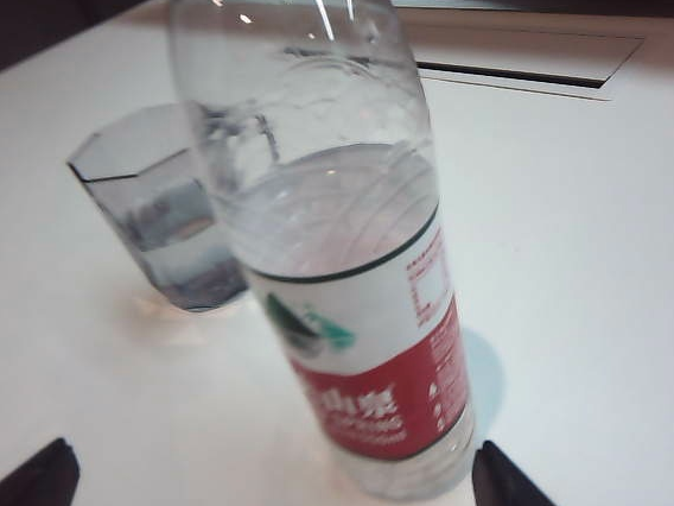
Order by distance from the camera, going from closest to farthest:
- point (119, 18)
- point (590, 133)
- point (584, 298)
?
1. point (584, 298)
2. point (590, 133)
3. point (119, 18)

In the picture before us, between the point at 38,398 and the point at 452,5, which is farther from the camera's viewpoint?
the point at 452,5

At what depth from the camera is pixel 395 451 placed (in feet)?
0.612

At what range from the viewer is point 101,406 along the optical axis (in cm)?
29.7

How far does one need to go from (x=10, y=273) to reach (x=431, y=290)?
394 millimetres

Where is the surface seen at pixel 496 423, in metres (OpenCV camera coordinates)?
(0.068, 0.073, 0.233)

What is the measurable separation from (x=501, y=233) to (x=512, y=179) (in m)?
0.052

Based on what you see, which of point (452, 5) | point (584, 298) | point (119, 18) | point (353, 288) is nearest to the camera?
point (353, 288)

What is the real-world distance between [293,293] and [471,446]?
4.92 inches

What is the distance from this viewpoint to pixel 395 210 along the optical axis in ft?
0.417

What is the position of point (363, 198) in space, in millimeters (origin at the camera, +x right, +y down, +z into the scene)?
(6, -12, 124)

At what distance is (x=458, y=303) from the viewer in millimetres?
288

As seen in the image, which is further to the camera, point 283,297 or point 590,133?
point 590,133

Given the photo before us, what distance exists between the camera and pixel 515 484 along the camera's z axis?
0.086m

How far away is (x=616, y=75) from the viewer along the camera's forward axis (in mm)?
417

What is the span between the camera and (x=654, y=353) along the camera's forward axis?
9.43 inches

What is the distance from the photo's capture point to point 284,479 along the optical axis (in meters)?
0.239

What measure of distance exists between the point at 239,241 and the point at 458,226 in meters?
0.222

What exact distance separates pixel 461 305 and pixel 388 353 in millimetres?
144

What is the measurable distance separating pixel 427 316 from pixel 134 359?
0.735 feet

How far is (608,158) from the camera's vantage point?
1.134 feet

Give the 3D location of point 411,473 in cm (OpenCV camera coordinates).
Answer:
(2.7, 8.1, 19.9)

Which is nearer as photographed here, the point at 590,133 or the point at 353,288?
the point at 353,288
